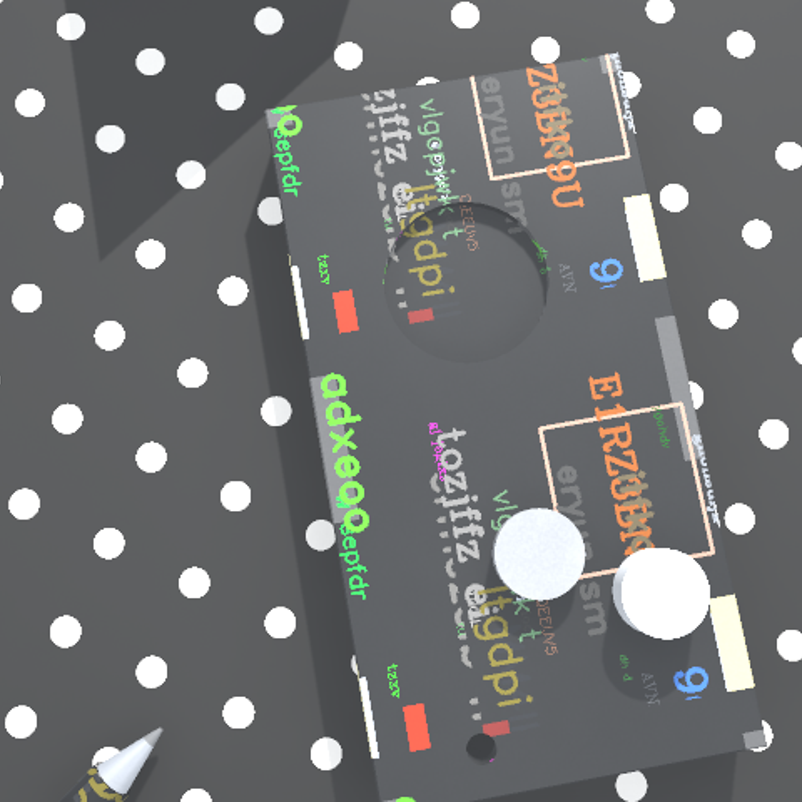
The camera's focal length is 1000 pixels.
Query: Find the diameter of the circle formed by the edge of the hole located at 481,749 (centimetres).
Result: 0.7
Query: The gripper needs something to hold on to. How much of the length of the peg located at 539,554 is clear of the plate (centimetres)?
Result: 0.7
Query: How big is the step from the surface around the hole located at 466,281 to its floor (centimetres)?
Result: 0.3
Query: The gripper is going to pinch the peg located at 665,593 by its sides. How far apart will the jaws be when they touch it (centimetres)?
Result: 2.1
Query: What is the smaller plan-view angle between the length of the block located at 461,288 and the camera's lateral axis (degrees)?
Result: 80
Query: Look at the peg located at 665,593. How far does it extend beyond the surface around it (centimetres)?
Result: 1.1
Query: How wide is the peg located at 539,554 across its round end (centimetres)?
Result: 2.2
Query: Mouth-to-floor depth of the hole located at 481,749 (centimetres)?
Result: 0.7
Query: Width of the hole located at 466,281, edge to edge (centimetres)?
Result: 4.3
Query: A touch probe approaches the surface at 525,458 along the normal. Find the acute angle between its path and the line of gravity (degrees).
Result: 0
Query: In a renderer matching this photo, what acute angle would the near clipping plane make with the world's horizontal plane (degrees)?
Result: 8
